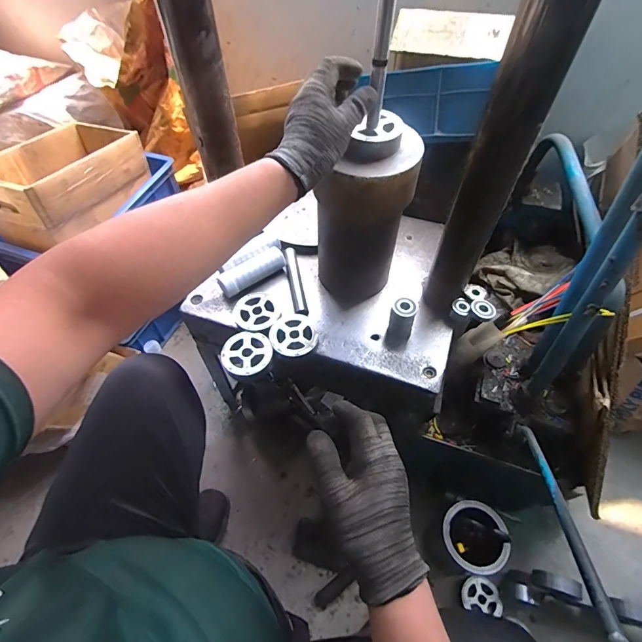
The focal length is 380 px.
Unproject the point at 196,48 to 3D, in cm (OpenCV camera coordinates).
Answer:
(-15.2, -33.5, 46.0)

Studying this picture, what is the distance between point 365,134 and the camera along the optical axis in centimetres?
47.8

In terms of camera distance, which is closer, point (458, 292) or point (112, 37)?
point (458, 292)

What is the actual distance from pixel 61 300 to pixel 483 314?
564mm

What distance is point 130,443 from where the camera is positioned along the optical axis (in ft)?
1.77

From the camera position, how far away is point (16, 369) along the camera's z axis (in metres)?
0.27

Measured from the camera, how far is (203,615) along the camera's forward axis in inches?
13.24

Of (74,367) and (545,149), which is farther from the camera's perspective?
(545,149)

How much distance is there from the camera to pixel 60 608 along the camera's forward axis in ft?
0.81

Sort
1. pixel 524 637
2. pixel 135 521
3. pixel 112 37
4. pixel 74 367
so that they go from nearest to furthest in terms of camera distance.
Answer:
pixel 74 367
pixel 524 637
pixel 135 521
pixel 112 37

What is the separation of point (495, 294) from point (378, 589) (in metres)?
0.63

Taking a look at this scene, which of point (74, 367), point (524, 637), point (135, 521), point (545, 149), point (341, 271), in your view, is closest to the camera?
point (74, 367)

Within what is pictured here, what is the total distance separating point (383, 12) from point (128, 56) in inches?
35.11

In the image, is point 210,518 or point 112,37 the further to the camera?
point 112,37

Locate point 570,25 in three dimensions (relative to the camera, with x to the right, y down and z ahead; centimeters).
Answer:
(21.8, -25.9, 32.8)

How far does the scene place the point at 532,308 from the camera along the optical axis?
24.11 inches

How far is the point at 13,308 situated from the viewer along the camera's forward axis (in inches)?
10.98

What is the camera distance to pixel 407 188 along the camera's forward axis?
0.51 metres

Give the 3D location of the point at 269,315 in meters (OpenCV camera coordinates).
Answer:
(-0.086, -0.009, 0.627)

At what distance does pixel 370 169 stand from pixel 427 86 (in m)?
0.37

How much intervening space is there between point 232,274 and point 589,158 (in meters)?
0.90

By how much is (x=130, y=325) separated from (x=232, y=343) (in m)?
0.26

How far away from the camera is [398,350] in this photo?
614 mm
